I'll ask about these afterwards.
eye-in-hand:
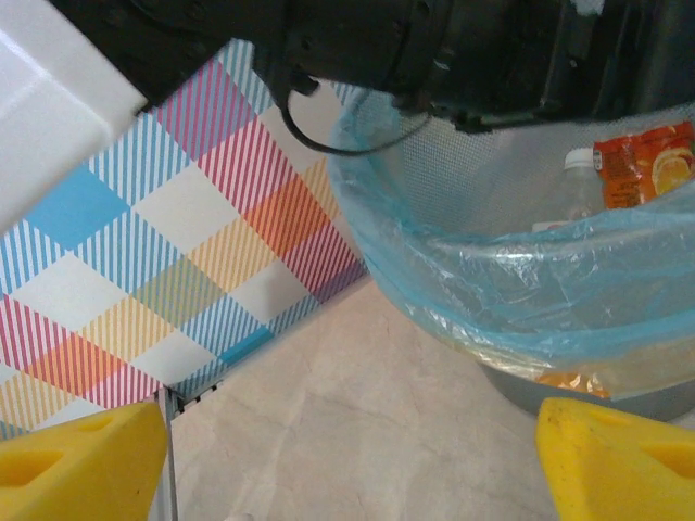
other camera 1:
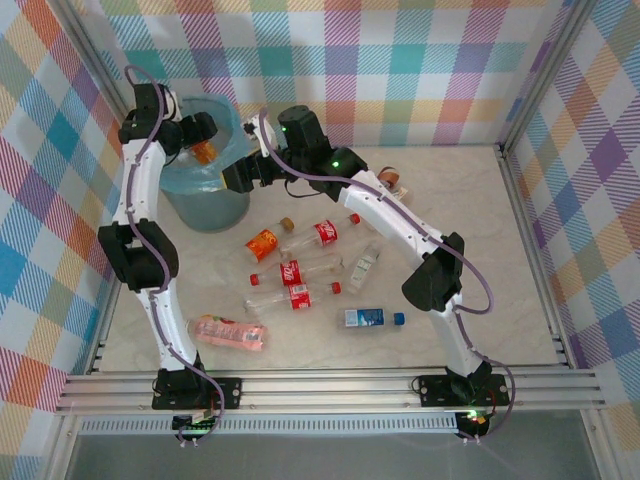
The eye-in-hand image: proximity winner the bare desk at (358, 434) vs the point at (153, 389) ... the bare desk at (358, 434)
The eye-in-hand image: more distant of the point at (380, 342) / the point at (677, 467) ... the point at (380, 342)
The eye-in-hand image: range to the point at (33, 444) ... 2.8 inches
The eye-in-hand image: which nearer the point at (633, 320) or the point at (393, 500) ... the point at (633, 320)
